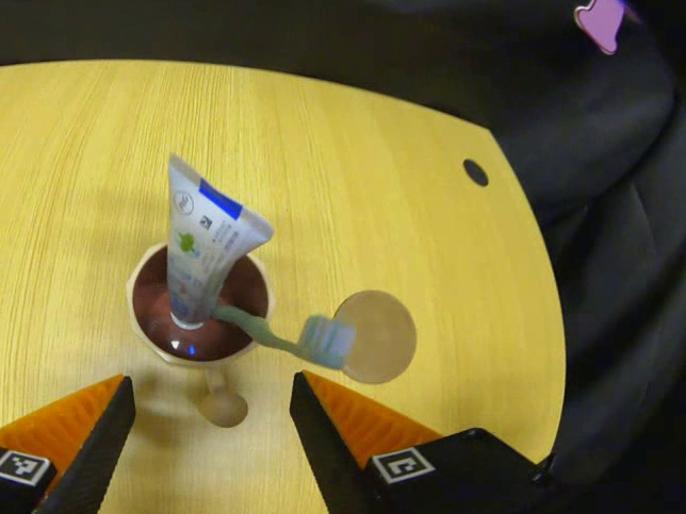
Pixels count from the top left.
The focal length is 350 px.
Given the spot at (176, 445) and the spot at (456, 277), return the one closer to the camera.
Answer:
the spot at (176, 445)
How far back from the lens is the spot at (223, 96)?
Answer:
0.288 m
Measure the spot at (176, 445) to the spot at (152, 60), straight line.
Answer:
0.428 m
